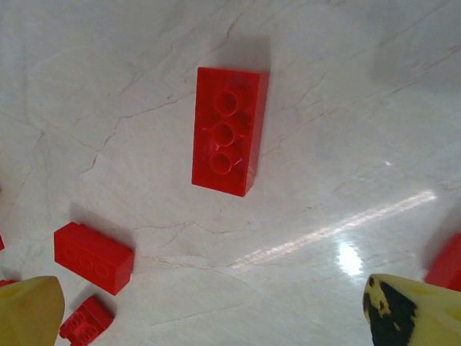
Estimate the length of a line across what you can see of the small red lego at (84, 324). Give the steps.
Physical size ≈ 3.0 cm
Edges: (73, 312), (96, 337)
Size in the image = sqrt((96 - 73)^2 + (337 - 312)^2) = 34 px
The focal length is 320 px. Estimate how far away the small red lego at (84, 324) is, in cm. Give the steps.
Distance = focal length * physical size / size in the image = 320 * 3.0 / 34 = 28.2 cm
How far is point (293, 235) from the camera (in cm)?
18.9
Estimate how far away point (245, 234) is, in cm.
20.3
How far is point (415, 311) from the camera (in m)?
0.071
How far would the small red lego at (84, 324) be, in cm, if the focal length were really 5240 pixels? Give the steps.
Distance = focal length * physical size / size in the image = 5240 * 3.0 / 34 = 462.4 cm
